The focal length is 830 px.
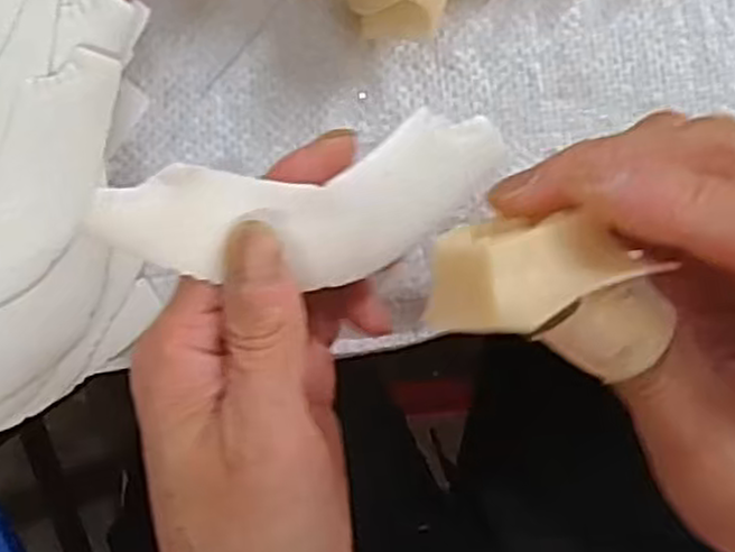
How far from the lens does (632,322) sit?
181mm

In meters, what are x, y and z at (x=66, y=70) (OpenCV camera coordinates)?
(-0.091, -0.062, 0.238)

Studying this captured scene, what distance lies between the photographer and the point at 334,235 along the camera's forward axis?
22.0cm

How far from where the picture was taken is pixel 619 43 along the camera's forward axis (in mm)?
288

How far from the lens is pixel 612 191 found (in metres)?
0.161

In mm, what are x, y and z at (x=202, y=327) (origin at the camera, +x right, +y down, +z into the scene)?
(-43, 12, 210)

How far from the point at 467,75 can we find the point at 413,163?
0.240ft

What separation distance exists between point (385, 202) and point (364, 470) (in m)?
0.254

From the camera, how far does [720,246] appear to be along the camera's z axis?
0.515 ft

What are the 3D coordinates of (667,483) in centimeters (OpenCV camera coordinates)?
(6.4, 4.4, 19.1)

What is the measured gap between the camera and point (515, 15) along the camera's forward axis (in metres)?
0.287

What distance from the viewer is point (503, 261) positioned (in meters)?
0.164

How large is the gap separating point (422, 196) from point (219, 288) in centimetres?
6.2

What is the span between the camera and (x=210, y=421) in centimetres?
20.5

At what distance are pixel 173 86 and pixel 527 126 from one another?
0.403 ft

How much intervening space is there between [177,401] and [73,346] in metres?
0.082

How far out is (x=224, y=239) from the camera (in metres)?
0.204
